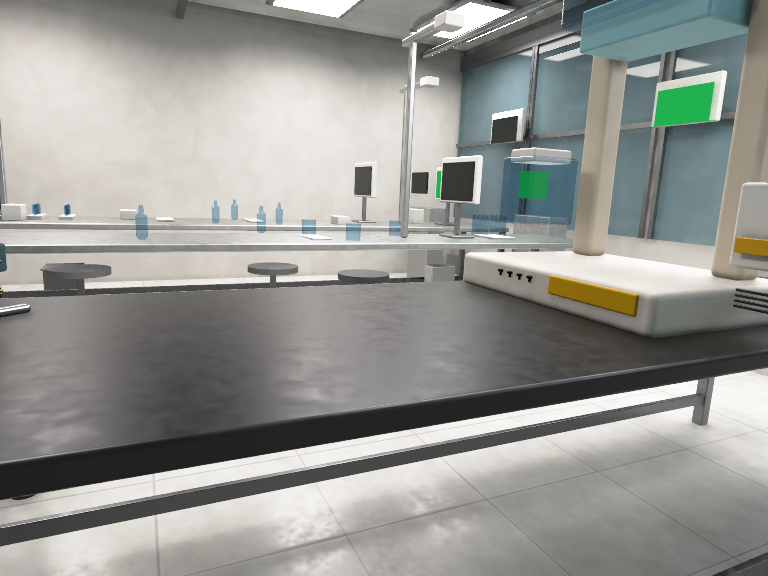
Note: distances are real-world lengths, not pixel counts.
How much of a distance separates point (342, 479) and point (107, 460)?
163.0cm

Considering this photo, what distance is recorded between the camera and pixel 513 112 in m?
6.38

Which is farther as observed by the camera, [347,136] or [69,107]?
[347,136]

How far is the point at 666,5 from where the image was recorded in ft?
5.09

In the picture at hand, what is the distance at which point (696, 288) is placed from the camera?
1.39 meters

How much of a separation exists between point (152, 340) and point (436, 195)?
5080mm

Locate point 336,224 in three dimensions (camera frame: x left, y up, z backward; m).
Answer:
(0.464, 0.621, -5.119)

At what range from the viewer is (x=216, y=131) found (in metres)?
6.41

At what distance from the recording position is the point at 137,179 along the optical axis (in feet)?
20.16

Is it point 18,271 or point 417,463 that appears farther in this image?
point 18,271

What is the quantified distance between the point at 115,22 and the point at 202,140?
4.876 feet

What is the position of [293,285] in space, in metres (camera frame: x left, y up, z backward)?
(0.989, 0.027, -5.722)

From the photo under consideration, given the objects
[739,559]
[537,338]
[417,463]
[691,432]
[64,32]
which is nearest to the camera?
[537,338]

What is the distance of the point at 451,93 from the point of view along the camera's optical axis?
7653mm

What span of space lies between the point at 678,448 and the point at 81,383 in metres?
2.68

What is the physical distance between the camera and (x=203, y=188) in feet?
21.22

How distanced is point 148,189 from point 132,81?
1208 millimetres

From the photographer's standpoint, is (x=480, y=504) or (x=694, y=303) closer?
(x=694, y=303)

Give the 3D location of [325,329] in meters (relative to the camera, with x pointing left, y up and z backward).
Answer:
(0.144, -0.102, -1.284)

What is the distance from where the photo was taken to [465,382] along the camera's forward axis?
962mm

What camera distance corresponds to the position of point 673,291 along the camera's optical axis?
1.33 metres

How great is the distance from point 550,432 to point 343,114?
567.3 cm

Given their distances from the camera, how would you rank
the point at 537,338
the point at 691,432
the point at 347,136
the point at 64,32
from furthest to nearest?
the point at 347,136 > the point at 64,32 > the point at 691,432 > the point at 537,338
